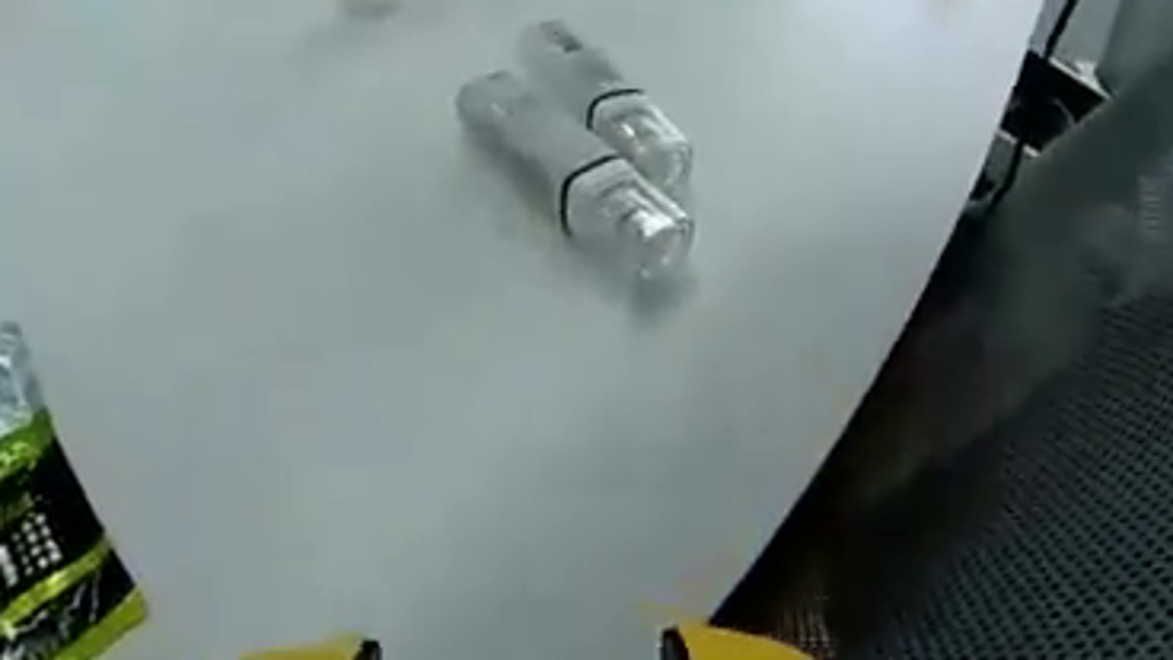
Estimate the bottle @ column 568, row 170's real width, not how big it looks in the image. I'd estimate 0.033m.
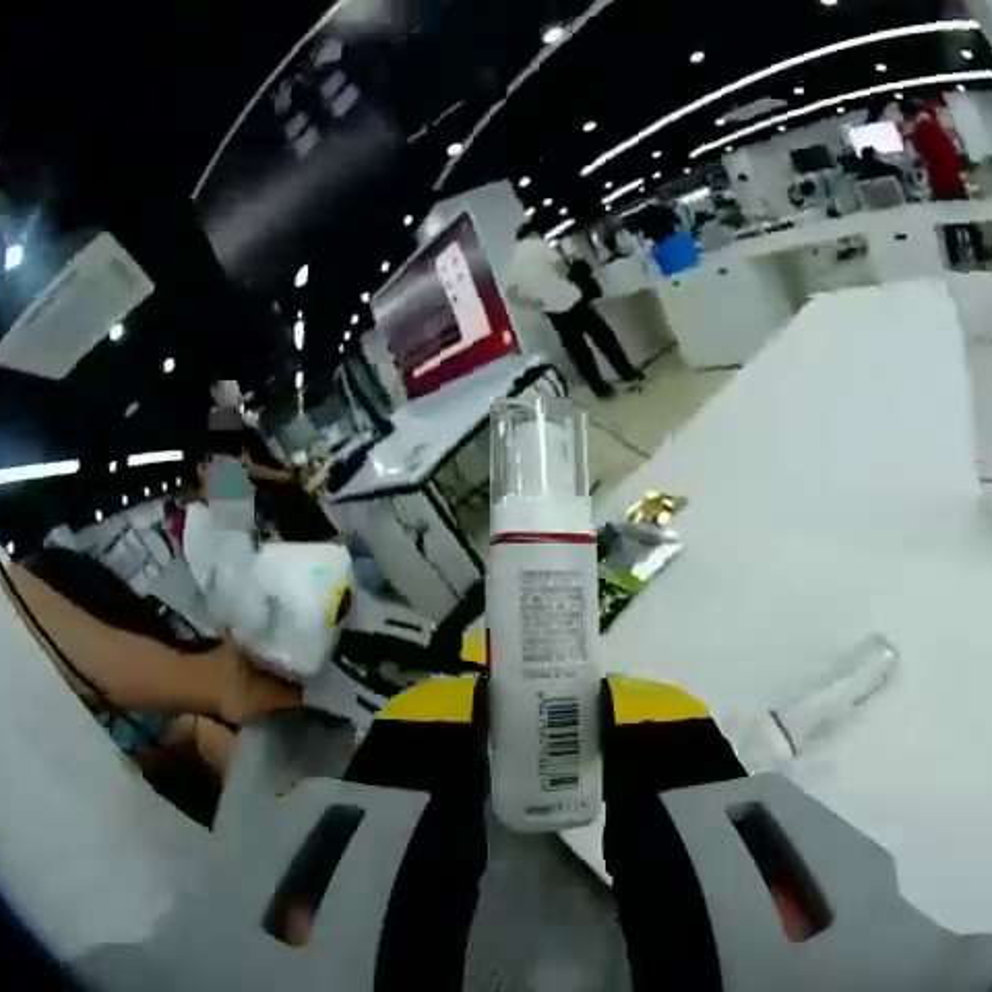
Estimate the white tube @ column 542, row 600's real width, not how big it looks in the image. I'd estimate 0.027m.
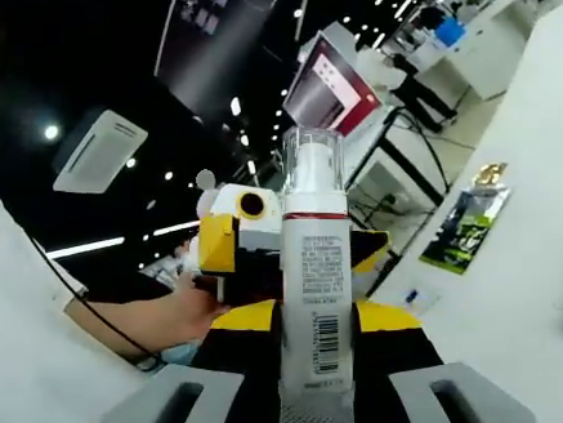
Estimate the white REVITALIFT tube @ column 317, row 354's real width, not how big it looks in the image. I'd estimate 0.026m.
